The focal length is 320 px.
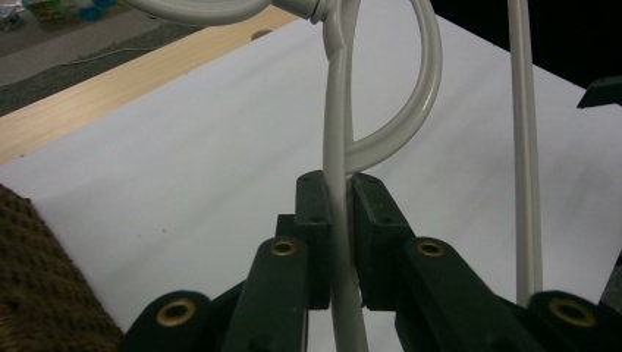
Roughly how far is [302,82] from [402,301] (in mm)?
383

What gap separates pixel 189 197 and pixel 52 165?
0.478 ft

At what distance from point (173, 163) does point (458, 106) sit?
36.0 cm

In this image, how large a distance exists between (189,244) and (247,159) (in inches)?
4.20

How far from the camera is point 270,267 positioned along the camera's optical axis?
61 mm

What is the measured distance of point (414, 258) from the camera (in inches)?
2.53

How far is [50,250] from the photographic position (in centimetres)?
24.4

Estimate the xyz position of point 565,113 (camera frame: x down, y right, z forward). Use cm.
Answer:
(-8.3, 34.4, 42.3)

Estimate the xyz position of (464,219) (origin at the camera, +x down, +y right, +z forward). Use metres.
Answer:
(0.045, 0.160, 0.327)

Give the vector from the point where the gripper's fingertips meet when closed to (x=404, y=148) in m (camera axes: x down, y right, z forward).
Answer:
(-0.038, 0.101, 0.260)

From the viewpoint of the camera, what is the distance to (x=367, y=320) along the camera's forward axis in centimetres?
26.3

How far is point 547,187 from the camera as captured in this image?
0.35 meters

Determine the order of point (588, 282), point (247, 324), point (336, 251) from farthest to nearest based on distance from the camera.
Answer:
point (588, 282) → point (336, 251) → point (247, 324)

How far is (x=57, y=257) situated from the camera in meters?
0.25

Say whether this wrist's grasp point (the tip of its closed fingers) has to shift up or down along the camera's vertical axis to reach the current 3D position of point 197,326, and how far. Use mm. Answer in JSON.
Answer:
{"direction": "down", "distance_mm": 19}

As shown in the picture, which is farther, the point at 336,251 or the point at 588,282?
the point at 588,282

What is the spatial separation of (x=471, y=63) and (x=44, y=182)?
0.56 m

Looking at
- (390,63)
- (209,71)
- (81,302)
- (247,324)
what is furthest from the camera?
(390,63)

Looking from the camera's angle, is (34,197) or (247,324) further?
(34,197)

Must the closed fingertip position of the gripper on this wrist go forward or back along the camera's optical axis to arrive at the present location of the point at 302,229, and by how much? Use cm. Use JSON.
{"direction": "back", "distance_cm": 4.0}

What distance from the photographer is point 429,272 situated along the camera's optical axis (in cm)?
6.0

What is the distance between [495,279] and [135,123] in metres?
0.41

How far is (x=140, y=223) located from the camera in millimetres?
291

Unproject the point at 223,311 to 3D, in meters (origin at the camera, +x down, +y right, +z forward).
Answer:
(0.026, -0.017, 0.061)

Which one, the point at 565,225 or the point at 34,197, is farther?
the point at 565,225

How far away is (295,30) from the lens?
488mm

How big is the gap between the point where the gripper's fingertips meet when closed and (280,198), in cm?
21.2
